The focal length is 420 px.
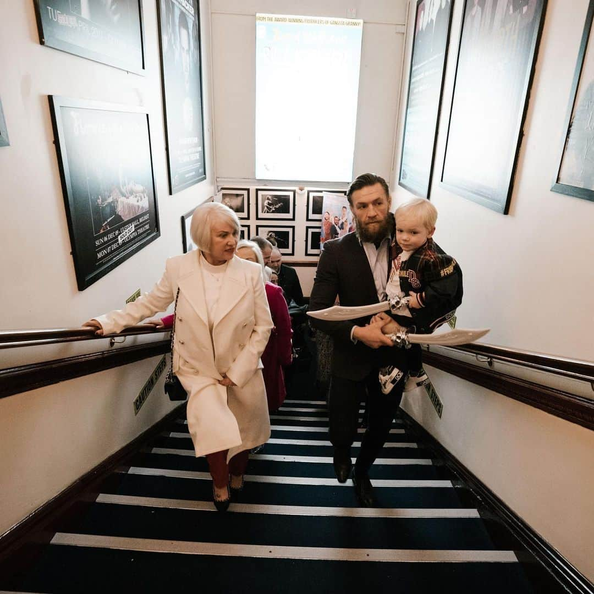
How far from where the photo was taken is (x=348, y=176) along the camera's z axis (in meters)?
5.94

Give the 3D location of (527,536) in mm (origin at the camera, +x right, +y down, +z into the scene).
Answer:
(1011, 1050, 1848)

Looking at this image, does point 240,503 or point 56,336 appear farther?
point 240,503

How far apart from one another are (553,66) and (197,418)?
2454 millimetres

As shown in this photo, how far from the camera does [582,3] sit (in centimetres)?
185

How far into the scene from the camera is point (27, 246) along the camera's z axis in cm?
172

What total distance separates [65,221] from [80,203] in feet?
0.53

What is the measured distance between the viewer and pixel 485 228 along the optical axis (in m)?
2.73

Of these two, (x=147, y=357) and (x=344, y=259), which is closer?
(x=344, y=259)

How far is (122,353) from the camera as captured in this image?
2391mm

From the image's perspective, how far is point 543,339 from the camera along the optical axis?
78.4 inches

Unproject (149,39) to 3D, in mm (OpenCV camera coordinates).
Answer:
(-1117, -1953, 3201)

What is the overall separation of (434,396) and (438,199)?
1739 mm

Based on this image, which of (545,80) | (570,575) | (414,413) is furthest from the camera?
(414,413)

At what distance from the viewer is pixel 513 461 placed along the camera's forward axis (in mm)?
2031

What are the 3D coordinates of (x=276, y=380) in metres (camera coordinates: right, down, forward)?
(-0.14, 0.59, 2.96)

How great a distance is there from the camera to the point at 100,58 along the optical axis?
93.0 inches

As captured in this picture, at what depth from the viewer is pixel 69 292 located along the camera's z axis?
204 centimetres

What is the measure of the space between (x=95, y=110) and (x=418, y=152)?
3.25 m

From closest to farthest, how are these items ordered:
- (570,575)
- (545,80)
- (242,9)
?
1. (570,575)
2. (545,80)
3. (242,9)

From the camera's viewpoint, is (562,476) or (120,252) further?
(120,252)

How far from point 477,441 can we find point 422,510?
1.62 ft

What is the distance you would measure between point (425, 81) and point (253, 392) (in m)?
3.73
